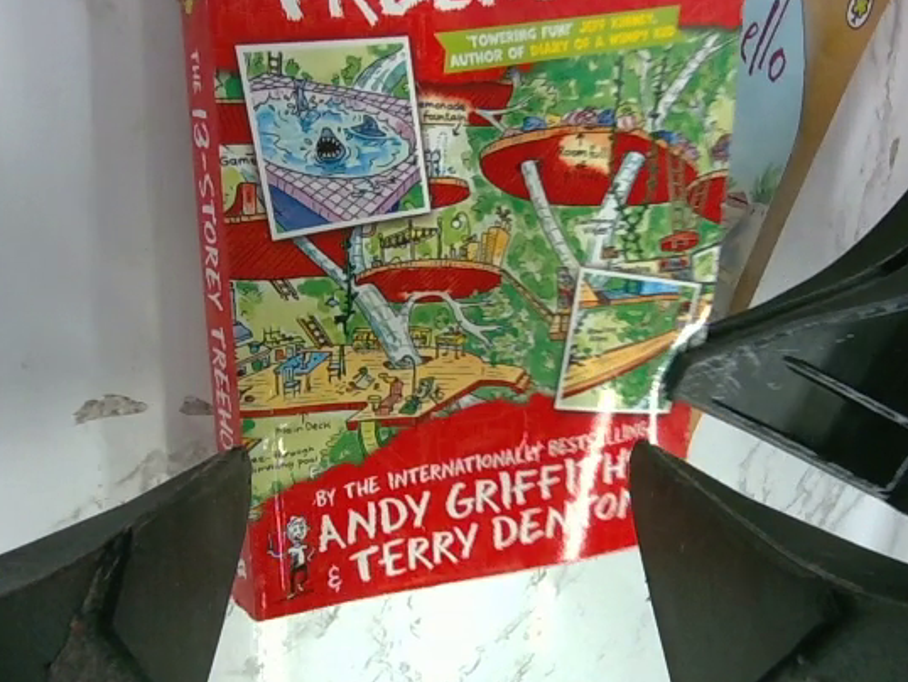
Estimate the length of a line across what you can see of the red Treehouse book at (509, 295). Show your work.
Physical size ≈ 13.2 cm
Edge pixels: (206, 295), (711, 295)
Size in pixels = 711 − 206 = 505 px
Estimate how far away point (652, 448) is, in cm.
13.9
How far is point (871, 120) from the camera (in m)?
0.298
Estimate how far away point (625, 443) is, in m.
0.186
